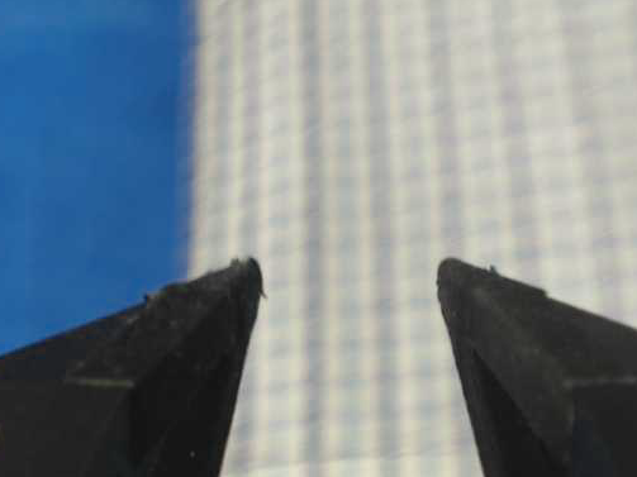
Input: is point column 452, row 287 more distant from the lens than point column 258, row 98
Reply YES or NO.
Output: NO
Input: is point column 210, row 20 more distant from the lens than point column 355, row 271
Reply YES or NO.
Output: YES
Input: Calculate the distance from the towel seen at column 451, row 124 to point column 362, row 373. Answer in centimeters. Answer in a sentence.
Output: The vector from the towel seen at column 451, row 124 to point column 362, row 373 has a length of 10.9 cm.
